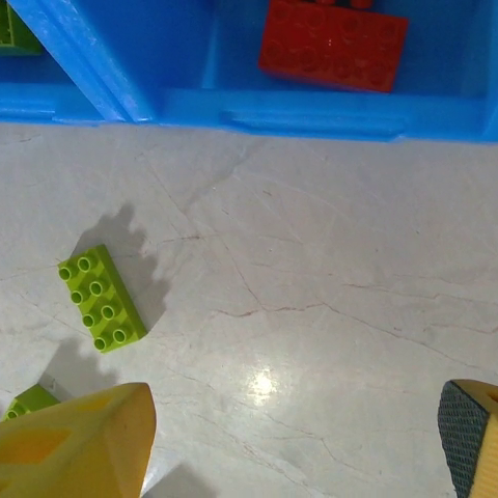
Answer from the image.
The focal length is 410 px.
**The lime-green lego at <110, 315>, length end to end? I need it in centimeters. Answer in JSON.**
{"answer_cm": 6.0}

